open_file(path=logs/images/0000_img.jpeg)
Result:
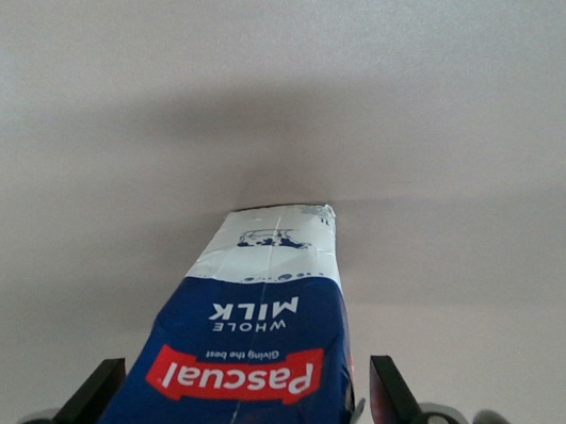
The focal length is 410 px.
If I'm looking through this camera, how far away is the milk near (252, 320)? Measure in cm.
roughly 15.8 cm
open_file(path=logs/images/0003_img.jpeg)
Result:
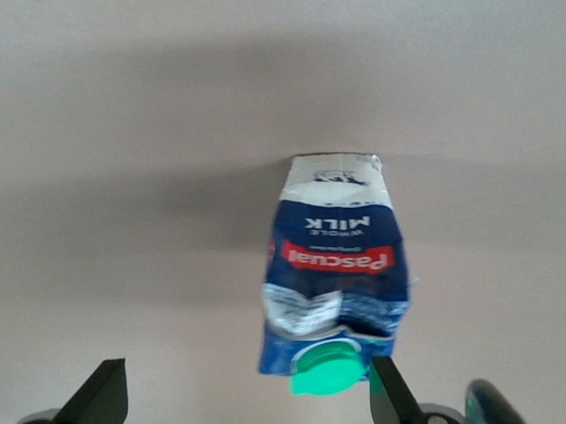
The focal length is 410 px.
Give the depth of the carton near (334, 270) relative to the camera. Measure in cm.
roughly 20.0 cm
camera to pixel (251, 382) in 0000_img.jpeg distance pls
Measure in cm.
roughly 12.7 cm
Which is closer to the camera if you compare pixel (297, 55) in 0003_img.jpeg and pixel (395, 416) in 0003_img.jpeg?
pixel (395, 416) in 0003_img.jpeg
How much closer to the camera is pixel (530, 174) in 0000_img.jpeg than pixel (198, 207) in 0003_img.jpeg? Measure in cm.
12.2 cm
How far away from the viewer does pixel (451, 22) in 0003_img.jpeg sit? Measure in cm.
roughly 30.5 cm
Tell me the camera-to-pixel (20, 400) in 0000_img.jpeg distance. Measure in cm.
roughly 36.4 cm
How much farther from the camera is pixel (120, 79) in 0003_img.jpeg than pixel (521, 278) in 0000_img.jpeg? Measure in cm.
5.1 cm
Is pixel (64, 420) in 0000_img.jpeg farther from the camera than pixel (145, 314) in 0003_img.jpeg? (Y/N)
N
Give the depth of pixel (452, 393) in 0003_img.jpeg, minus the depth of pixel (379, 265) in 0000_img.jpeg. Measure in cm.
16.5 cm
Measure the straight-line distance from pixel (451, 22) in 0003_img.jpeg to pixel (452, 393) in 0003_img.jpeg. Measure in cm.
roughly 38.3 cm
